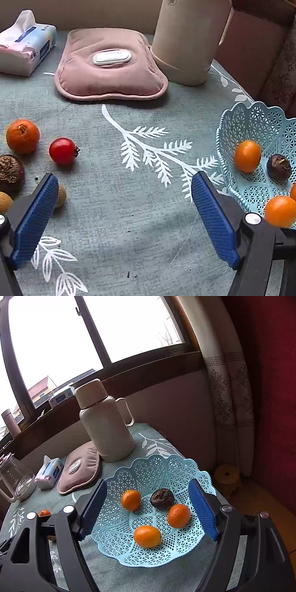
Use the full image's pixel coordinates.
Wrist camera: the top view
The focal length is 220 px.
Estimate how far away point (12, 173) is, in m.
0.19
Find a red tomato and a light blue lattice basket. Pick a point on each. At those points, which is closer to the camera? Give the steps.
Red tomato: pixel (63, 150), depth ≈ 21.8 cm
Light blue lattice basket: pixel (262, 121), depth ≈ 28.2 cm
Compare the depths: 21.8 < 28.2
Closer: red tomato
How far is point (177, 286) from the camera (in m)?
0.14
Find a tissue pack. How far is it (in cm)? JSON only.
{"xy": [21, 44], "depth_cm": 31.9}
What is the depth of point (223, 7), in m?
0.30
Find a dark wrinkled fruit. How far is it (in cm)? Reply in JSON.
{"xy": [6, 172], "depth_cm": 18.6}
